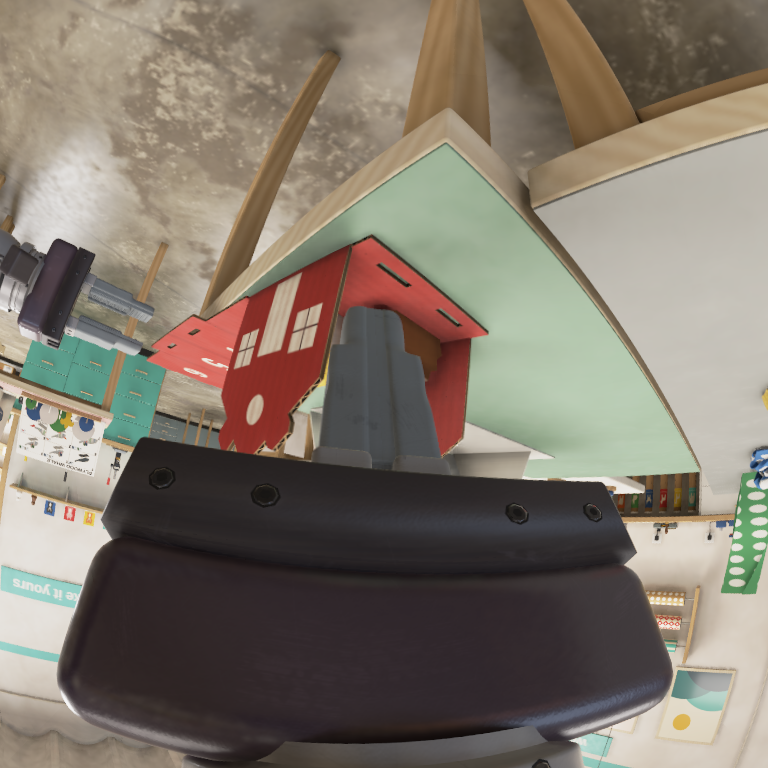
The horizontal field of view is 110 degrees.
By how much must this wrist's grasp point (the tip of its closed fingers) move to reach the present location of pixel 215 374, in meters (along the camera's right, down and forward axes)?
(-0.207, 0.005, 0.323)

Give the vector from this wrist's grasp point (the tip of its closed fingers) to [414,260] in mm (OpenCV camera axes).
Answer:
(23, -49, 54)

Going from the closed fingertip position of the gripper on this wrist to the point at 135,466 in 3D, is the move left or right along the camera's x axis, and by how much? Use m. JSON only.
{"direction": "left", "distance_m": 0.035}

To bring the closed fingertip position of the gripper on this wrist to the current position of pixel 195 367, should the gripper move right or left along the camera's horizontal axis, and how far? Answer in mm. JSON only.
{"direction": "left", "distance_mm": 228}

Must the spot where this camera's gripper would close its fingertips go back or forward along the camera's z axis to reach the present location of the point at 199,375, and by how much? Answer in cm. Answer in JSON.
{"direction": "forward", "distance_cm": 34.0}

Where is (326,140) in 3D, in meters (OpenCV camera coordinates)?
(-0.164, -0.694, 0.985)

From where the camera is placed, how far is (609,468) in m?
0.77

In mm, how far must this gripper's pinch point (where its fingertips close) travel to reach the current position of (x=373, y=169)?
84

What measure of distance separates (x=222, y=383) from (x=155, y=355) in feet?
0.35

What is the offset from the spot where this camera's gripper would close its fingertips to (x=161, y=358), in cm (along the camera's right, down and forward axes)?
(-27.0, -1.5, 29.1)

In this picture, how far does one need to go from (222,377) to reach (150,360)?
103 millimetres

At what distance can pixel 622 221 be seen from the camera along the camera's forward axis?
0.14m

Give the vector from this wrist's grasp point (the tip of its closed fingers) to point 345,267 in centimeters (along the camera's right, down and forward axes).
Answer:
(-1.3, -4.2, 4.1)

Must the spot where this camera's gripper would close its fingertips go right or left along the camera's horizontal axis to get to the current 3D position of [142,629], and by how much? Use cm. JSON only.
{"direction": "left", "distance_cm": 2.4}

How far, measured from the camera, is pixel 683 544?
239.8 centimetres

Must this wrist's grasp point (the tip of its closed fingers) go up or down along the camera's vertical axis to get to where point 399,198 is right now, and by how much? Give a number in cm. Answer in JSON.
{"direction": "up", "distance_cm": 6.5}

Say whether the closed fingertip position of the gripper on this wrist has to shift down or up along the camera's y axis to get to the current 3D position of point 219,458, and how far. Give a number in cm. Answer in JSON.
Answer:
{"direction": "down", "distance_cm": 2.9}

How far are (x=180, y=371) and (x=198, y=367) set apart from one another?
0.06 m

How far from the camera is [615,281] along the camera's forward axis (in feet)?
0.61

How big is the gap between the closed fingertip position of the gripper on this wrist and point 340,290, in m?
0.05
